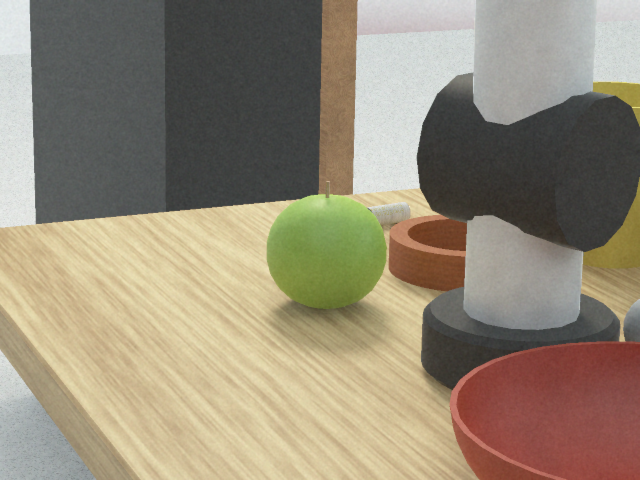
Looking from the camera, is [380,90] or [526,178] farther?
[380,90]

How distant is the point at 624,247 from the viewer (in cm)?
113.7

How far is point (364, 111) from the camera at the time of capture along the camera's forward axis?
471.7 centimetres

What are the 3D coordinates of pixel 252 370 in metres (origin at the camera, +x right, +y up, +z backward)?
(-0.037, -0.072, -0.947)

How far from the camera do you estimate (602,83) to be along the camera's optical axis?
3.871 feet

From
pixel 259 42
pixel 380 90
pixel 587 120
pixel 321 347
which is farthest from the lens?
pixel 380 90

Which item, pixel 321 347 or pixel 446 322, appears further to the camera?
pixel 321 347

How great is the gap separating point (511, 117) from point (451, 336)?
0.397ft

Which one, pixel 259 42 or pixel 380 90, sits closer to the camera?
pixel 259 42

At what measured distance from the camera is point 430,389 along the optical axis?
925mm

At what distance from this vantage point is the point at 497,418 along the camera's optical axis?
2.658 feet

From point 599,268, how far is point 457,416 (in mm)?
416

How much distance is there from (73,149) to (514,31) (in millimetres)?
1549

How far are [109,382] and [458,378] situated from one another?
18.7 centimetres

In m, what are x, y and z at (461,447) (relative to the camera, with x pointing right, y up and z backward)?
(0.061, -0.090, -0.744)

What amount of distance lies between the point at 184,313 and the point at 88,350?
84mm

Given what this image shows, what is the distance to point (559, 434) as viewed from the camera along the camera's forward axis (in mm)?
826

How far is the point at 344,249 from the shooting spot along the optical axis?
1015 millimetres

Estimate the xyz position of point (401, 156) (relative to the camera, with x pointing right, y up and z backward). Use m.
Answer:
(0.200, 0.205, -4.220)

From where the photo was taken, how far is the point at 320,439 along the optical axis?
856mm

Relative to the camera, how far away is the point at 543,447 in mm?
817

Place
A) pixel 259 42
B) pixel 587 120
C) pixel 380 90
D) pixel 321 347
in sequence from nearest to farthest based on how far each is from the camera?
pixel 587 120 < pixel 321 347 < pixel 259 42 < pixel 380 90

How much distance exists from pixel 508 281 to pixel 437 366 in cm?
6.1
